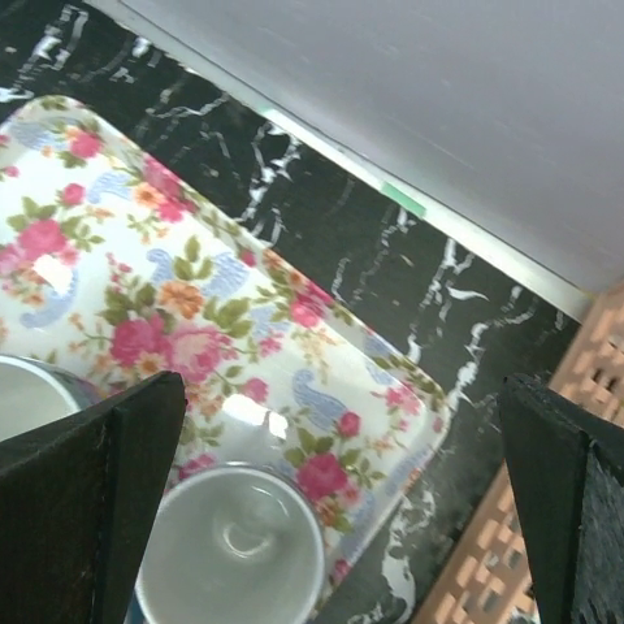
- Which side of the image would the floral tray seen at (89,272) move toward on its way to the small cup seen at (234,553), the left or the right?
- Right
- The small cup won't move. To reach it, does the floral tray seen at (89,272) go up or down in the image?
- Down
